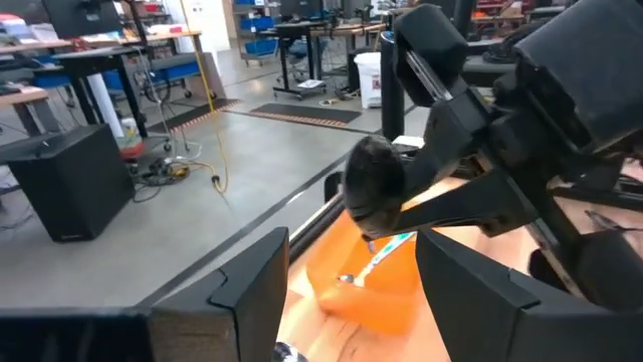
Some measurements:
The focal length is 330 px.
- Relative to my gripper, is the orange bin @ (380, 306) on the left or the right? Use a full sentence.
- Aligning the TCP with the orange bin @ (380, 306) requires a shift to the right.
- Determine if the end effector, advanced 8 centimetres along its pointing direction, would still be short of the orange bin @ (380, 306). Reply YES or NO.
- YES
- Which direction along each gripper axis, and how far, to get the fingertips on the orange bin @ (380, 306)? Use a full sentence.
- The TCP reaches the orange bin @ (380, 306) after a tool-frame translation of 4.6 centimetres to the right, 17.5 centimetres down and 17.3 centimetres forward.
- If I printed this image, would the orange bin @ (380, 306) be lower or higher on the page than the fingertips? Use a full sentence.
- The orange bin @ (380, 306) is lower in the image.
